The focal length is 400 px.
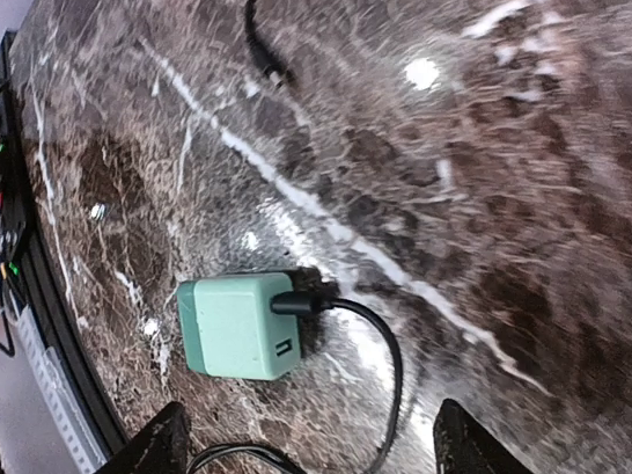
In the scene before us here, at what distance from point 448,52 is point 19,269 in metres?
0.399

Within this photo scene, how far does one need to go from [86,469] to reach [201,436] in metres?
0.185

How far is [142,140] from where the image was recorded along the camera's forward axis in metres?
0.208

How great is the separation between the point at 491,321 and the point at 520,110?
7.3cm

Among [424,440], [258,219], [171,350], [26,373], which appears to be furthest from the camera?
[26,373]

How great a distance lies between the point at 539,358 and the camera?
118mm

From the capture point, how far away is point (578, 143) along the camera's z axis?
10.9 centimetres

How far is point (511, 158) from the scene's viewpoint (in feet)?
0.398

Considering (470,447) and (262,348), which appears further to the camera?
(262,348)

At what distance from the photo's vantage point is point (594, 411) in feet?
0.354

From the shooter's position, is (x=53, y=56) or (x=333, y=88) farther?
(x=53, y=56)

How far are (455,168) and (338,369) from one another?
90 millimetres

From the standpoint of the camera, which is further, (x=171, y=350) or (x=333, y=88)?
(x=171, y=350)

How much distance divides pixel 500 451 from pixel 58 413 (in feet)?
1.202

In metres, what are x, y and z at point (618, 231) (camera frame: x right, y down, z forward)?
(0.100, -0.001, 0.104)

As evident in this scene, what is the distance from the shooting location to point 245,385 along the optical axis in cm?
17.9

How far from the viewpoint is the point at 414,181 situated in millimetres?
138

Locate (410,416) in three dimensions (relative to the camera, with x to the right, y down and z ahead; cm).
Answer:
(3.7, 7.0, 14.1)

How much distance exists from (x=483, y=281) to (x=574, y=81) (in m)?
0.076

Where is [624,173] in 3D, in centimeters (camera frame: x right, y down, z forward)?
(10.2, -2.0, 10.2)

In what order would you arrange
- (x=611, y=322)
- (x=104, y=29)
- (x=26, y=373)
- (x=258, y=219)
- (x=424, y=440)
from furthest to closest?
(x=26, y=373), (x=104, y=29), (x=258, y=219), (x=424, y=440), (x=611, y=322)

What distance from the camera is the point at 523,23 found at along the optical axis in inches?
4.49

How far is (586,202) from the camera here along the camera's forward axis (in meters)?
0.110
